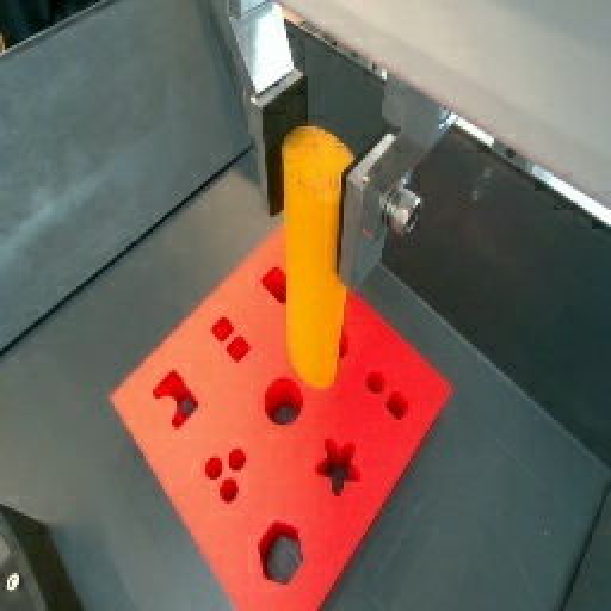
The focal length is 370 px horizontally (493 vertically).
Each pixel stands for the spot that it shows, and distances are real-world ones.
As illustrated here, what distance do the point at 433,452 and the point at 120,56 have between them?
525 mm

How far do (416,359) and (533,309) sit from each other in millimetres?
122

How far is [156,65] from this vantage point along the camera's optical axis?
0.505 m

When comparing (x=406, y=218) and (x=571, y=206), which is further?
(x=571, y=206)

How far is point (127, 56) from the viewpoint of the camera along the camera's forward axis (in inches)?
19.24

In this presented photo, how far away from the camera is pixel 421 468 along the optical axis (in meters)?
0.364

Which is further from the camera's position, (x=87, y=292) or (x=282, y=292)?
(x=87, y=292)

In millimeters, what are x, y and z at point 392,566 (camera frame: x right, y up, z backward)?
(84, -175, -329)

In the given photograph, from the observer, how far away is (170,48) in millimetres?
513

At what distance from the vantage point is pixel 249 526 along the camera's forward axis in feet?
0.981

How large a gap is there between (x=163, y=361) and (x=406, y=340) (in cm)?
26.4

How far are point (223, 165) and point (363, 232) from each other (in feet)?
1.525

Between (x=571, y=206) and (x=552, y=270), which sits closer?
(x=571, y=206)

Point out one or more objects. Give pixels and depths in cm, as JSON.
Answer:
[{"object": "red block", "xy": [242, 490], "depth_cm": 31.1}, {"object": "peg", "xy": [316, 266], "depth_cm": 14.7}]

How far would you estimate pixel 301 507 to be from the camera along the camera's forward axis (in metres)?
0.305

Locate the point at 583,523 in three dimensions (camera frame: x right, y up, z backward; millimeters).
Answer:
(262, -151, -340)

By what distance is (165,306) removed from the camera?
45.4 cm

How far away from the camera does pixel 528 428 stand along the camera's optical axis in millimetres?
379
